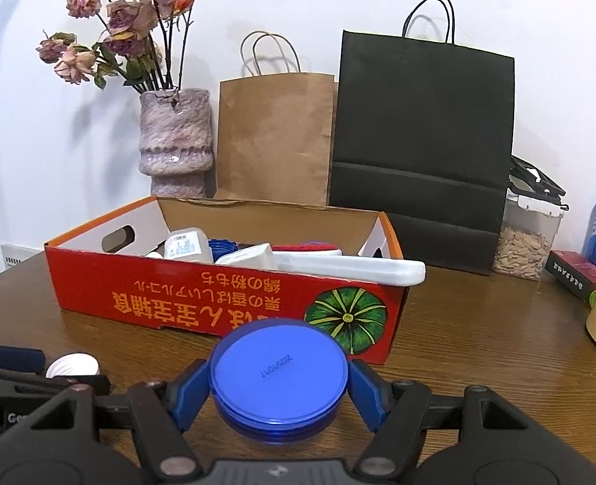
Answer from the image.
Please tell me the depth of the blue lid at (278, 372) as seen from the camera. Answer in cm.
The camera is 13.4 cm from the blue lid at (278, 372).
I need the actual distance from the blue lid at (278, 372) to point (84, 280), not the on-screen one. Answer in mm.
About 231 mm, straight-line.
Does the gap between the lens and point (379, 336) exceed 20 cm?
Yep
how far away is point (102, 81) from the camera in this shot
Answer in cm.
Somewhere near 46.8 cm.
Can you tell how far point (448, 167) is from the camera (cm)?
The depth is 42.9 cm.
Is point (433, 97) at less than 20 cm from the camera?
Nope
